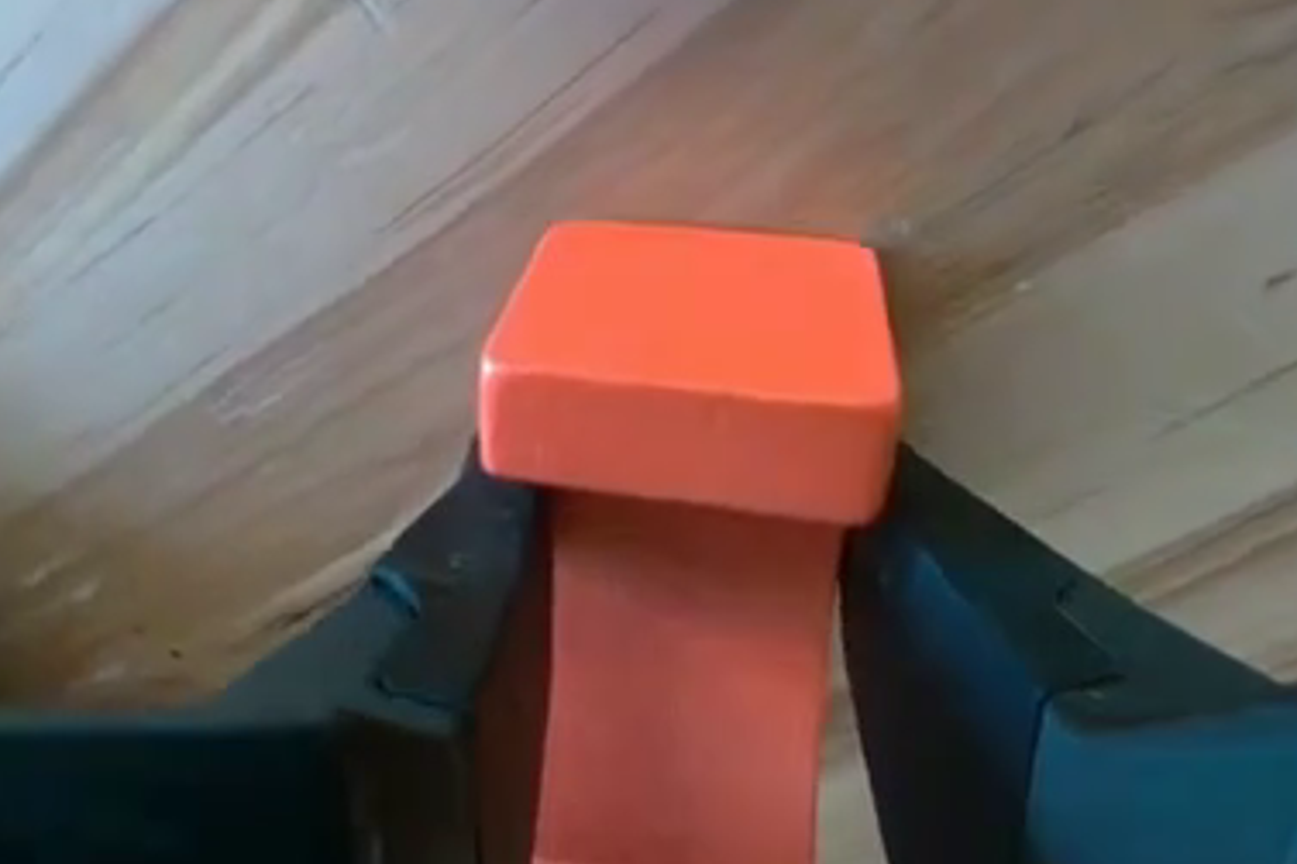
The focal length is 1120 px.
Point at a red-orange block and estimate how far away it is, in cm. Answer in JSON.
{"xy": [689, 380], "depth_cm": 8.1}
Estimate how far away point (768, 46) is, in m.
0.09
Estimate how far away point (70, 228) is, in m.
0.11
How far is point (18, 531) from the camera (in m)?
0.13
